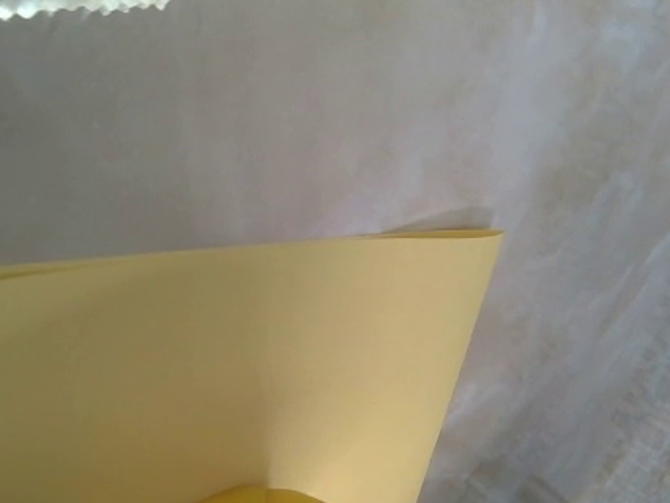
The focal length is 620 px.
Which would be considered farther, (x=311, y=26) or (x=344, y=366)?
(x=344, y=366)

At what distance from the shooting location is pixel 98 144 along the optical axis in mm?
53

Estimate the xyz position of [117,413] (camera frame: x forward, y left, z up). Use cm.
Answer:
(6.4, 2.3, -1.7)

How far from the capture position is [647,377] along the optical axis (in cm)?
23.3

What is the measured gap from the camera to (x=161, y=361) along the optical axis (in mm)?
66

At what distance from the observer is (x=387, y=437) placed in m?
0.11

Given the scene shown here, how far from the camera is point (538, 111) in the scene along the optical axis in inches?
4.21

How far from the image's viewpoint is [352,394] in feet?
0.31

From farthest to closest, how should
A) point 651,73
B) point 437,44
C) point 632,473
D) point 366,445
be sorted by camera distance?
point 632,473
point 651,73
point 366,445
point 437,44

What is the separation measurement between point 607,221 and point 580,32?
54 mm

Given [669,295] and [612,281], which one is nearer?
[612,281]

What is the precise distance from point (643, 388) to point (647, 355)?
0.02 metres

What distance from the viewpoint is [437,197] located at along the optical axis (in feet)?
0.31

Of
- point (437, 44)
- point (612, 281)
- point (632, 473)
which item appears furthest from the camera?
point (632, 473)

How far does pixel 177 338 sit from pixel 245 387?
0.01 metres

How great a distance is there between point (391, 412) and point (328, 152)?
5.1 centimetres

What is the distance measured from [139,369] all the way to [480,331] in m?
0.07

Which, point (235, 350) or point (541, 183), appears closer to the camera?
point (235, 350)

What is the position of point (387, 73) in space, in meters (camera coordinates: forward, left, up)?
(0.077, -0.006, 0.021)

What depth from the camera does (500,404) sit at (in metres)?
0.14

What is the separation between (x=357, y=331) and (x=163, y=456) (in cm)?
3.3

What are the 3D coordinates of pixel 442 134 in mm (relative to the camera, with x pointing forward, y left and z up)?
(90, -15, 16)

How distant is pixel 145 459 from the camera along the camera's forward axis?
0.225 ft
